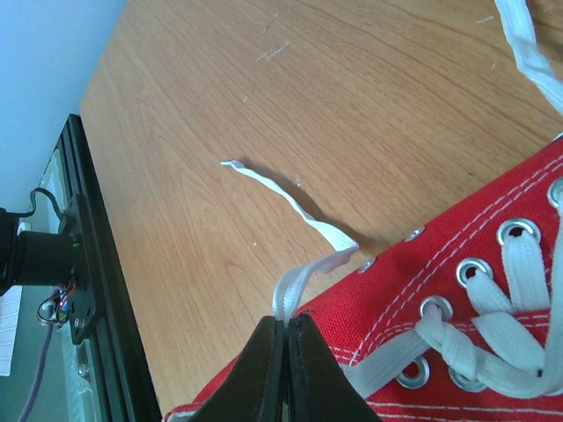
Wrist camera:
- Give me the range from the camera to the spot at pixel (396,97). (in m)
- ~0.176 m.
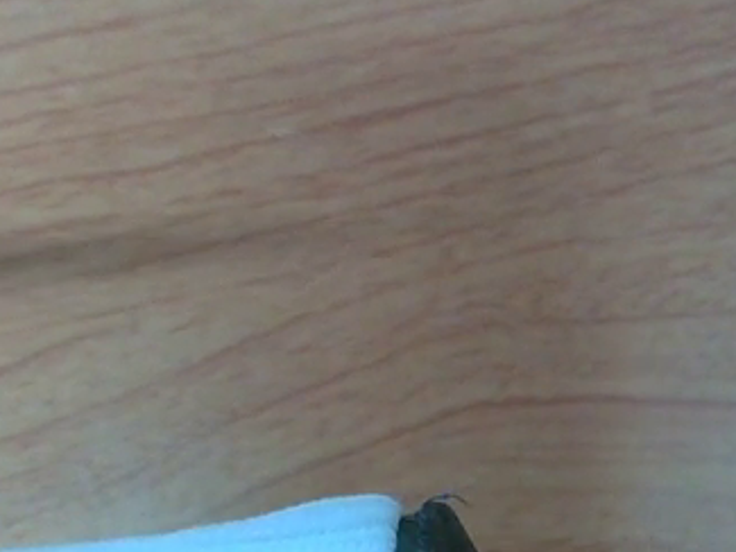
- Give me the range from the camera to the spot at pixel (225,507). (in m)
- ~0.115 m.
